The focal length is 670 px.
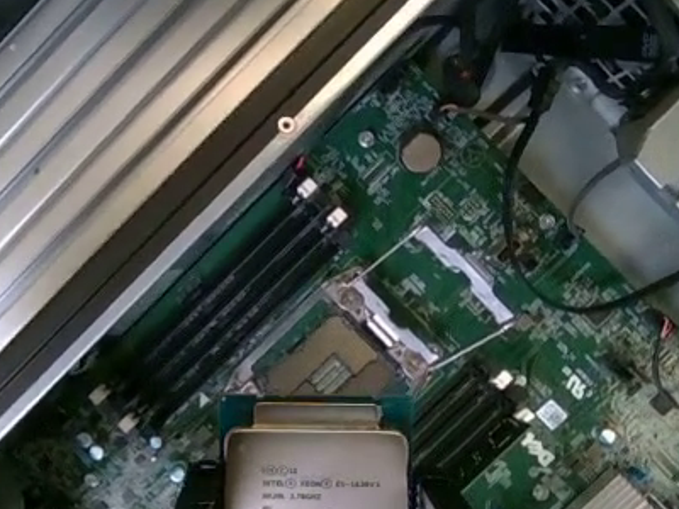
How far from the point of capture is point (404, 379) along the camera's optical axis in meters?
0.347

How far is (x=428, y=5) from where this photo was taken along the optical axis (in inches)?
7.80

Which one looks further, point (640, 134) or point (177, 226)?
point (640, 134)

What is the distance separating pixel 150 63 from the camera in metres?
0.365

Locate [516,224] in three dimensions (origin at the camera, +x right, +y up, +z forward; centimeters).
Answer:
(9.0, 1.5, 35.4)

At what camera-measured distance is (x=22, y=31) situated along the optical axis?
1.179 feet

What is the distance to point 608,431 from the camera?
13.80 inches

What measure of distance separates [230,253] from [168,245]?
5.92 inches

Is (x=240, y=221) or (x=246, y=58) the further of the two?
(x=246, y=58)

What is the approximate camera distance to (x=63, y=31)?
362 millimetres

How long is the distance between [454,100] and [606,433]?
18.5cm

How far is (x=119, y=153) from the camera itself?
14.34 inches

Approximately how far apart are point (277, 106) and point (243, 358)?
0.181m

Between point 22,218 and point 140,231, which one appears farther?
point 22,218

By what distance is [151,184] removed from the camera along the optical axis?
0.365m

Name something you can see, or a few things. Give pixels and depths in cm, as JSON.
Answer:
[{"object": "socket", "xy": [325, 369], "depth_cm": 34.5}, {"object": "metal load plate", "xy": [428, 280], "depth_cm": 35.1}, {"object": "cpu", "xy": [314, 508], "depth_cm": 13.8}]

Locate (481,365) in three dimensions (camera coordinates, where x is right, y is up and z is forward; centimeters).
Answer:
(6.9, -5.5, 33.5)

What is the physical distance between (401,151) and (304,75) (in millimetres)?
157
